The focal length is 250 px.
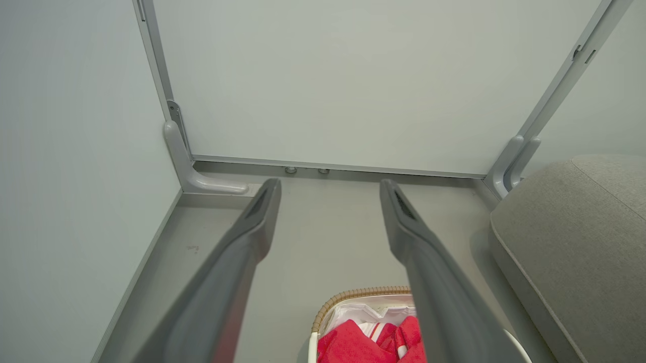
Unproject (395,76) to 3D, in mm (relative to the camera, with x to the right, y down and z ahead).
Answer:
(176, -234, 596)

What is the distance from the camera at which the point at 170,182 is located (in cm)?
52.9

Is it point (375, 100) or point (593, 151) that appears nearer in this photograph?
point (375, 100)

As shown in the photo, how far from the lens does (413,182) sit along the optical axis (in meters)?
0.872

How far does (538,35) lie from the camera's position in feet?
1.822

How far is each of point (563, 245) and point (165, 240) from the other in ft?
2.711

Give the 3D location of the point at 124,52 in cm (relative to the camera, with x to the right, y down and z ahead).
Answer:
(-29.8, -18.0, 35.2)

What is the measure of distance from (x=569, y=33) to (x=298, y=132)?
710mm

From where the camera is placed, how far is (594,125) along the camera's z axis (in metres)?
0.733

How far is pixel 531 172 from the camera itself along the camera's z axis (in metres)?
0.837

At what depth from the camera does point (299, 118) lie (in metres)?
0.645

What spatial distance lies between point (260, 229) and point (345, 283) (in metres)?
0.531

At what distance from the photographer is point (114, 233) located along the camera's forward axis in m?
0.360

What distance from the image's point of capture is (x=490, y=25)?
1.762ft

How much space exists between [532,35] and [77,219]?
0.928m

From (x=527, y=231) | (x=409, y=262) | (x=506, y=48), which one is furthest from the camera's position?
(x=506, y=48)

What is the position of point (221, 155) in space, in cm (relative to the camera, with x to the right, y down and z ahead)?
(-29.3, -4.9, 70.1)

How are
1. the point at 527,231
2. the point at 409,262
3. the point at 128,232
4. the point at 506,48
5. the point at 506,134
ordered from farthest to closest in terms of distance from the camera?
1. the point at 506,134
2. the point at 506,48
3. the point at 527,231
4. the point at 128,232
5. the point at 409,262

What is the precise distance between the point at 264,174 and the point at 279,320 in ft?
1.451

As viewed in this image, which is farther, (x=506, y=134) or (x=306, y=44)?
(x=506, y=134)

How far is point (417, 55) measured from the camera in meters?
0.567

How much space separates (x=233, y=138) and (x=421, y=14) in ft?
1.764

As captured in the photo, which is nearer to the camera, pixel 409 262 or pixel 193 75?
pixel 409 262
